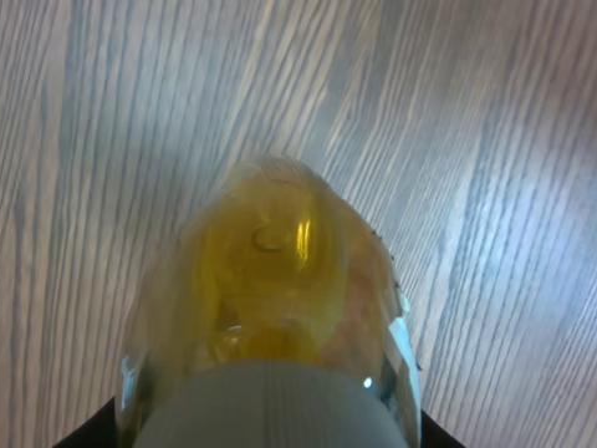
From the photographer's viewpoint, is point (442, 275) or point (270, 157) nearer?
point (270, 157)

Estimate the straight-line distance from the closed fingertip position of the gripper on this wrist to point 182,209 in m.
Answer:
0.188

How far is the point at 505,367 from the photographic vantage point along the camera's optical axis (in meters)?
0.313

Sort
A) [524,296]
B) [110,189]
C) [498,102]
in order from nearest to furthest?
[110,189]
[498,102]
[524,296]

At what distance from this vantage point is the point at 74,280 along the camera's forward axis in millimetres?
262

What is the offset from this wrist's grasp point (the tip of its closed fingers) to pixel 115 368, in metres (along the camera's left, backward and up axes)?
(0.121, -0.180, -0.069)

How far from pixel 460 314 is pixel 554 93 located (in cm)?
16.3

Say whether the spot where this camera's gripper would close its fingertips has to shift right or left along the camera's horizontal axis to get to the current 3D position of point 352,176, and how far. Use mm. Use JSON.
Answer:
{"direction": "right", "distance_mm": 45}

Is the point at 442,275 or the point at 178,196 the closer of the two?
the point at 178,196

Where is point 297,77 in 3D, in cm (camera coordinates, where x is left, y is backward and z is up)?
(0.1, -26.2, 9.5)

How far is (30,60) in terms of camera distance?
0.239 meters

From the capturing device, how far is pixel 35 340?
264mm

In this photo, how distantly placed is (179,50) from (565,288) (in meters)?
0.317

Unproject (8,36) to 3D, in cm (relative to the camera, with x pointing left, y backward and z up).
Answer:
(18.1, -23.5, 11.7)

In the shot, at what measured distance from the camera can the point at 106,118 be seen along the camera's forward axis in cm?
25.0

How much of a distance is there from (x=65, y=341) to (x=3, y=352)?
0.146ft

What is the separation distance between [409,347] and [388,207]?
0.342 ft

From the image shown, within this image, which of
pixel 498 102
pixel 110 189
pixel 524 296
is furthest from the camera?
pixel 524 296

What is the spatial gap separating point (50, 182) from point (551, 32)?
345mm

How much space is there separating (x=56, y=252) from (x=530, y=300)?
13.25 inches

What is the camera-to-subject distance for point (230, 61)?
0.255 meters

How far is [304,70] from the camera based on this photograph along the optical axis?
0.262m

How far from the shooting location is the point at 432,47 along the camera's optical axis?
0.271m

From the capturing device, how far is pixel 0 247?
25.3 cm

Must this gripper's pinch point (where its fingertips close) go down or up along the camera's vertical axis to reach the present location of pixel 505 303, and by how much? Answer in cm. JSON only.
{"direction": "down", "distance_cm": 2.3}

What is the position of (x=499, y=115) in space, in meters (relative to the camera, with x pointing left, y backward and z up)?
(-0.135, -0.284, 0.073)

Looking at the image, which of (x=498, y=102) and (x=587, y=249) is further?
(x=587, y=249)
